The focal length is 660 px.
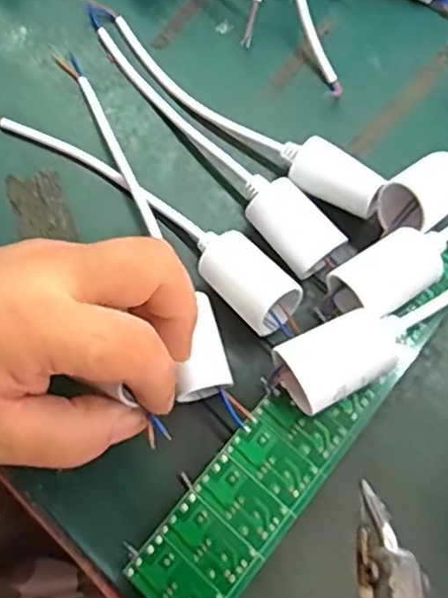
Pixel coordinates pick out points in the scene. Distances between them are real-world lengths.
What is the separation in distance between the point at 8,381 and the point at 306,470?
133 millimetres

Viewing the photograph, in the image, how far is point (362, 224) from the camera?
336 millimetres

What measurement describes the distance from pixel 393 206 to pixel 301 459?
124 mm

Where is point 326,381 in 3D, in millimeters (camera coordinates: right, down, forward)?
(40, 32, 278)

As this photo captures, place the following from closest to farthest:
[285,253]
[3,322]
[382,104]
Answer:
1. [3,322]
2. [285,253]
3. [382,104]

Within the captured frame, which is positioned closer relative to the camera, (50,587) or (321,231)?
(321,231)

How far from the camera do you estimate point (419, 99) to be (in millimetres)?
368

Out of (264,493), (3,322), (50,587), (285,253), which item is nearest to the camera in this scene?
(3,322)

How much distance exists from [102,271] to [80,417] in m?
0.05

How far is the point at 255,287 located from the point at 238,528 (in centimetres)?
9.8

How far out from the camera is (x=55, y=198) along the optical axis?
1.099 feet

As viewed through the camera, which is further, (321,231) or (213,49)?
(213,49)

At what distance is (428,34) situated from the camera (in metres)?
0.39

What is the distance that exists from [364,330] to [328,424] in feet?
0.15

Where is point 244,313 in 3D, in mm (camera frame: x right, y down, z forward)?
(8, 5, 298)

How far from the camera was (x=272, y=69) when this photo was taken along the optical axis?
369 millimetres

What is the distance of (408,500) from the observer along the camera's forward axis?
313 mm

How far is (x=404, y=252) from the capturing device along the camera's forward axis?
0.999 feet

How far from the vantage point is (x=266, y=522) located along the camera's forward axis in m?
0.28

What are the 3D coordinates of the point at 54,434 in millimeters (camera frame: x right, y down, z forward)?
(-61, 48, 240)

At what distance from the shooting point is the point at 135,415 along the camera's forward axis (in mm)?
257

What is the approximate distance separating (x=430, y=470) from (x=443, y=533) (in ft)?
0.08

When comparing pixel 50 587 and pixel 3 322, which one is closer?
pixel 3 322
